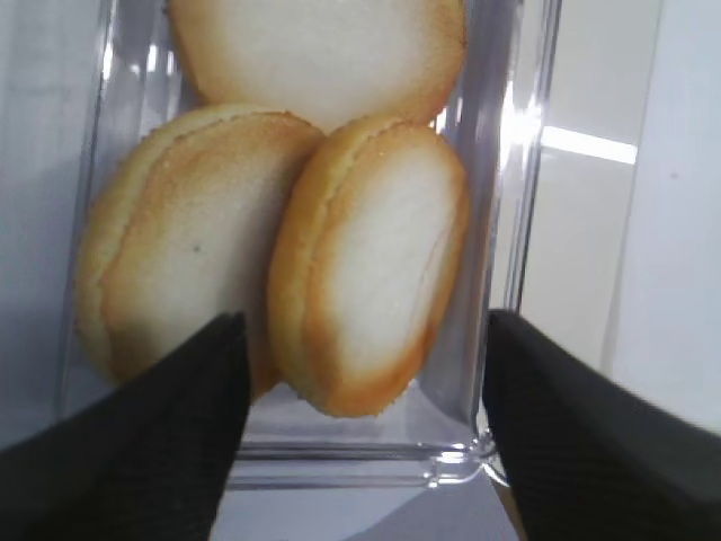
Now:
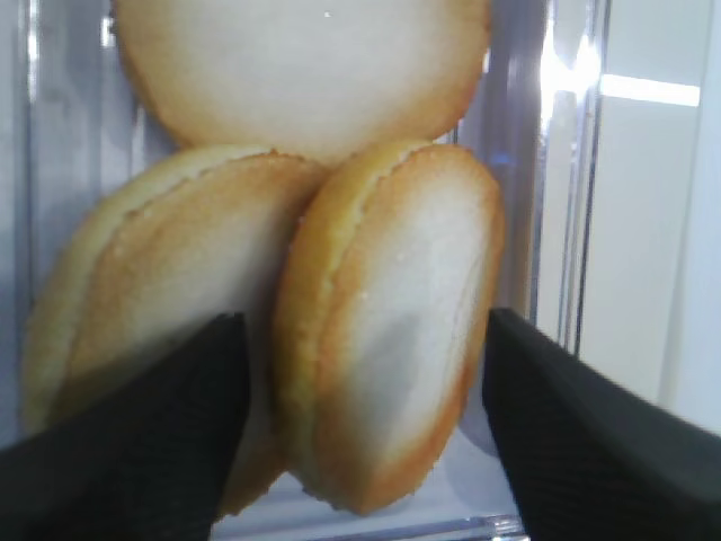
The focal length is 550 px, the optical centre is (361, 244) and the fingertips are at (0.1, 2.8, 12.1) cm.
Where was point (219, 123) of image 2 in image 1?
[243, 94]
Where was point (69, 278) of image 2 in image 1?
[128, 179]
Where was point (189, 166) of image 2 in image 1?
[224, 112]
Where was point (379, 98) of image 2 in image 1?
[372, 92]
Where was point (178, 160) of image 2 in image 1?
[215, 107]
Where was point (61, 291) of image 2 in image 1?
[121, 188]
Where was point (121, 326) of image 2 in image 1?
[161, 223]
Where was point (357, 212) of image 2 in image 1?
[350, 158]
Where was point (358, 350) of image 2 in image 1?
[341, 270]
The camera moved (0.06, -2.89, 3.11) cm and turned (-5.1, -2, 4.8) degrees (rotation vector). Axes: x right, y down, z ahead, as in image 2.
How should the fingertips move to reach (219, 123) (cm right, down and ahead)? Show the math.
Same point in image 1: (243, 94)
Lens distortion: small
Without the rotation = (243, 94) rotated by (5.1, 2, -4.8) degrees = (245, 51)
Disparity in y = 51 - 123 = -72 px
Pixels from centre = 51 - 244 = -193 px
Depth = (focal length * move down - pixels from centre * move ahead) / disparity = (550 * (-2.89) - (-193) * 3.11) / (-72) = (-1589.5 - (-600.23)) / (-72) = -989.27 / (-72) = 13.7 cm
Right of the camera = (x - centre x) * depth / focal length = (219 - 361) * 13.7 / 550 = -3.5 cm
Down from the camera = (y - centre y) * depth / focal length = (123 - 244) * 13.7 / 550 = -3.0 cm
From the fingertips = (right, down, depth) - fingertips = (-3.5, -3.0, 13.7) - (0.1, 2.8, 12.1) = (-3.6, -5.8, 1.6) cm
Would closing now pinch that exact spot? no
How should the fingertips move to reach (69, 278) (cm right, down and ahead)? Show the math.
Same point in image 1: (128, 179)
Lens distortion: small
Without the rotation = (128, 179) rotated by (5.1, 2, -4.8) degrees = (141, 149)
Disparity in y = 149 - 278 = -129 px
Pixels from centre = 149 - 244 = -95 px
Depth = (focal length * move down - pixels from centre * move ahead) / disparity = (550 * (-2.89) - (-95) * 3.11) / (-129) = (-1589.5 - (-295.45)) / (-129) = -1294.05 / (-129) = 10.0 cm
Right of the camera = (x - centre x) * depth / focal length = (69 - 361) * 10.0 / 550 = -5.3 cm
Down from the camera = (y - centre y) * depth / focal length = (278 - 244) * 10.0 / 550 = 0.6 cm
From the fingertips = (right, down, depth) - fingertips = (-5.3, 0.6, 10.0) - (0.1, 2.8, 12.1) = (-5.4, -2.2, -2.1) cm
Would closing now pinch that exact spot? no
